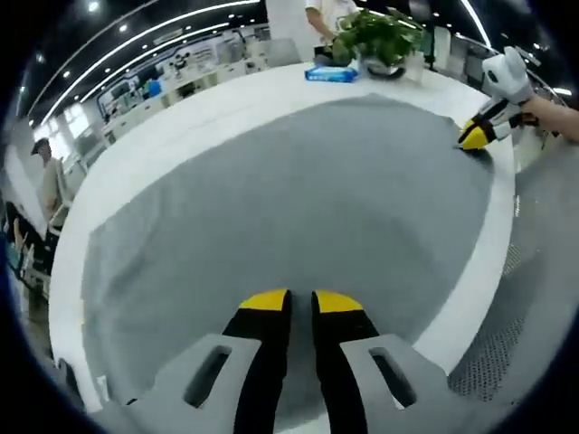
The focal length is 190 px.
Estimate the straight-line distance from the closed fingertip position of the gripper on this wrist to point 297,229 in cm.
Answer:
5.9

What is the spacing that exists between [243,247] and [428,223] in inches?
6.97

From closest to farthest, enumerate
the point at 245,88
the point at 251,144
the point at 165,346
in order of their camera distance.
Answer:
the point at 165,346
the point at 251,144
the point at 245,88

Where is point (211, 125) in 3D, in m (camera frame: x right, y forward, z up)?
(-0.195, 0.374, 0.198)

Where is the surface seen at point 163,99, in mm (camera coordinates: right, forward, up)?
(-1793, 1767, 1521)

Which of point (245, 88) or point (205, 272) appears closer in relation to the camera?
point (205, 272)

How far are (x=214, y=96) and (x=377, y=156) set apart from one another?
0.686 metres

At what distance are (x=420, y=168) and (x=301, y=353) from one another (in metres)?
0.243

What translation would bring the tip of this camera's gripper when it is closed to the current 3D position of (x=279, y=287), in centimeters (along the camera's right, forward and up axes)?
(-1.1, 1.4, -0.6)

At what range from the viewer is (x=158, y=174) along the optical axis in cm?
27.2

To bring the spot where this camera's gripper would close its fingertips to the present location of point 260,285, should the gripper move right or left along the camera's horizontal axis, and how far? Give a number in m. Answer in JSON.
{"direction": "left", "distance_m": 0.026}

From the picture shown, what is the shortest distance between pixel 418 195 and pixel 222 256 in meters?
0.209

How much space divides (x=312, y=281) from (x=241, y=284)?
0.057 meters

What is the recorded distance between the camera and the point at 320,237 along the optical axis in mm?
163

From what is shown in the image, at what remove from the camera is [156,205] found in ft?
0.718

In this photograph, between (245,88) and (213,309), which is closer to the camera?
(213,309)

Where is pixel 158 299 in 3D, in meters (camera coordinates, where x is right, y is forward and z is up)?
(-0.131, 0.133, -0.083)

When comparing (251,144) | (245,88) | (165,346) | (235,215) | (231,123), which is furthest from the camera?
(245,88)

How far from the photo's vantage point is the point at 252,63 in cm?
220.9

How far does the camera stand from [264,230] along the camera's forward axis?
0.174 m

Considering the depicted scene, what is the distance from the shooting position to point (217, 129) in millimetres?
346

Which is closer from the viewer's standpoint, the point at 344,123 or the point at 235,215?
the point at 235,215

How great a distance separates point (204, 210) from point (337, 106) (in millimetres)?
332

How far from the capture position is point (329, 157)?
0.235 meters

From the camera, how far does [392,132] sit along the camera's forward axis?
10.67 inches

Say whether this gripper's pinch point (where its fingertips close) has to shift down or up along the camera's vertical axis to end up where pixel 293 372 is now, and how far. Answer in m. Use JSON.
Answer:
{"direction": "down", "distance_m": 0.057}

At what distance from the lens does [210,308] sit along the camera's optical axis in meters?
0.129
